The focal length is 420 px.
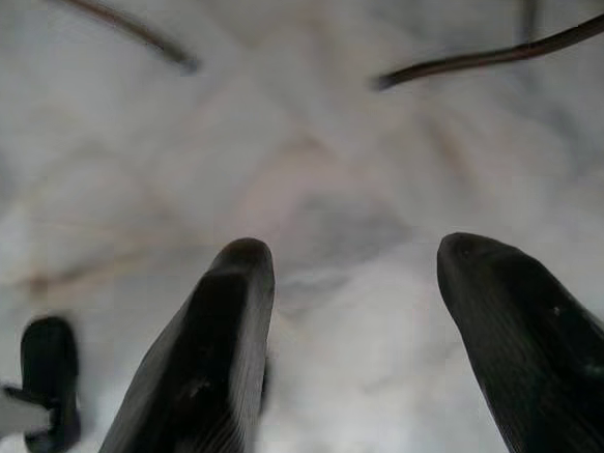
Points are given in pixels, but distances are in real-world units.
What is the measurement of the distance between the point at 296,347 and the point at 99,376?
29.3 cm

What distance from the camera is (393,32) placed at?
78.5 centimetres

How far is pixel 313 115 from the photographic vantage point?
756 millimetres

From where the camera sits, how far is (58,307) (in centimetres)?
64.8

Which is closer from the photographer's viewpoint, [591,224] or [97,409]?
[97,409]

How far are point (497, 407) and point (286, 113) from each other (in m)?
0.723

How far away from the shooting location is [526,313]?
63 millimetres

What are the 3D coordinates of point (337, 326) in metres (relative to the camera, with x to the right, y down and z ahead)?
(0.055, 0.156, 0.655)

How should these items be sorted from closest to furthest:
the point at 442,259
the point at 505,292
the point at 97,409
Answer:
the point at 505,292 < the point at 442,259 < the point at 97,409

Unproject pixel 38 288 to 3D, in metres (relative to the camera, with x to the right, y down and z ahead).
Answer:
(-0.405, 0.096, 0.654)

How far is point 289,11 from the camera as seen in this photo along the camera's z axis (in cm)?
78.8

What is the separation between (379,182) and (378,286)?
0.601 ft

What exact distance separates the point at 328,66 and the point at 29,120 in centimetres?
54.5

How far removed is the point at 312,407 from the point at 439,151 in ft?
1.598

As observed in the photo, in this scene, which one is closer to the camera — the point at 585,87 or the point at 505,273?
the point at 505,273

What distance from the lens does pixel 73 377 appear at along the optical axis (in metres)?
0.610

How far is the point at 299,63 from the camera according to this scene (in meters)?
0.772

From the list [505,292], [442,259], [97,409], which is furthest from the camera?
[97,409]

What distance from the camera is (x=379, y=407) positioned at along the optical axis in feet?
2.055

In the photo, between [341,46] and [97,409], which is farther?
[341,46]

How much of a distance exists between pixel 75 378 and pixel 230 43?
2.018 feet

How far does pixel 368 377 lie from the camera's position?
25.09 inches

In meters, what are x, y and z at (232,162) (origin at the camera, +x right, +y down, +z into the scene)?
(-0.121, -0.112, 0.733)
